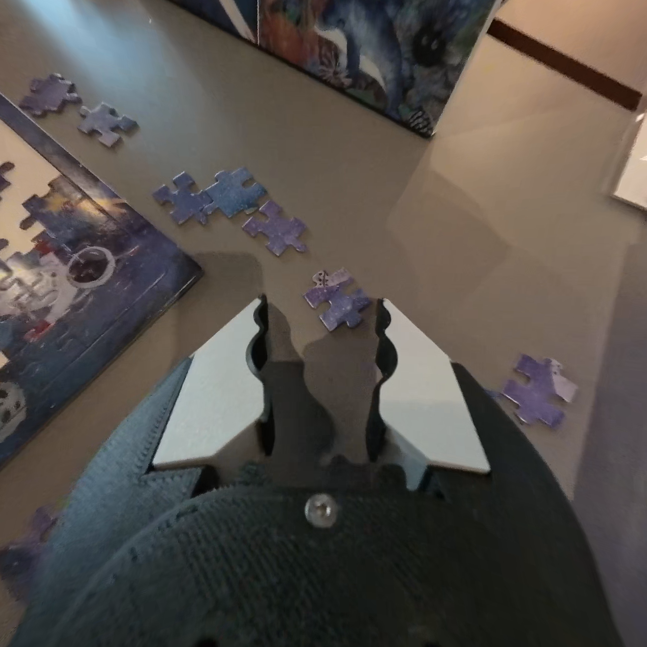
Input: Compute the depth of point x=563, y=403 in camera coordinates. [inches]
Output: In camera coordinates, point x=563, y=403 has a depth of 5.6 in.
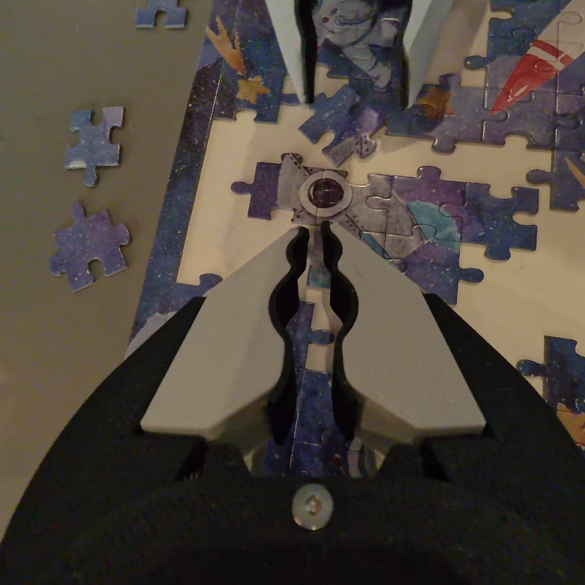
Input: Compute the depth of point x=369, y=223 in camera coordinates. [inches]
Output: In camera coordinates, point x=369, y=223 has a depth of 5.9 in.
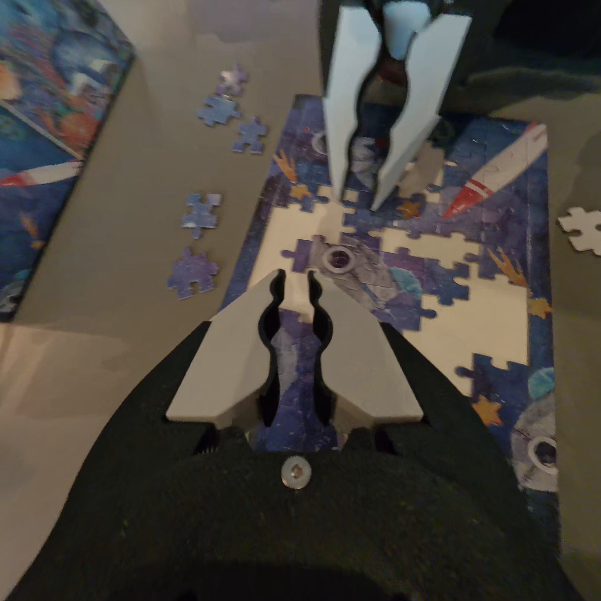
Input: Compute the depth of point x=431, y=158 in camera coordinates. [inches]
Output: In camera coordinates, point x=431, y=158 has a depth of 8.2 in.
